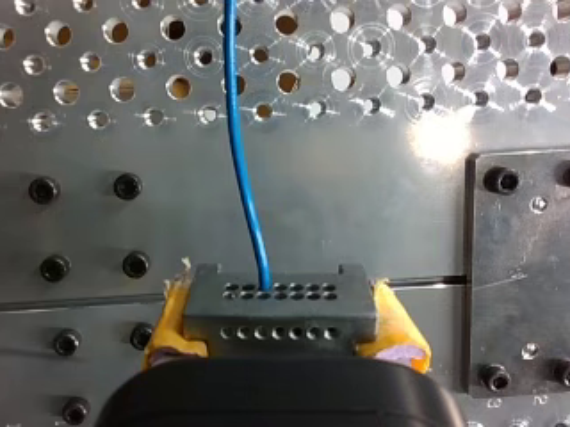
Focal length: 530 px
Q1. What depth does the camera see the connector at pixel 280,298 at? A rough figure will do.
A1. 12cm.

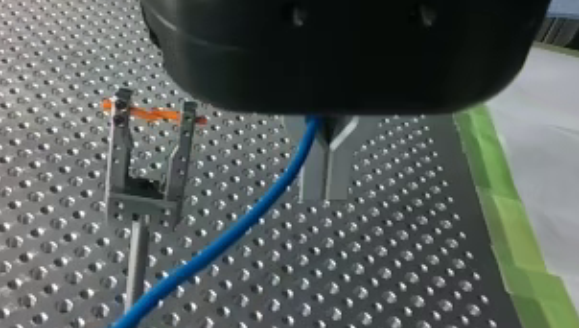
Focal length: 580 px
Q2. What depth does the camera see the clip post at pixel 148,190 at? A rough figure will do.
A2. 24cm.

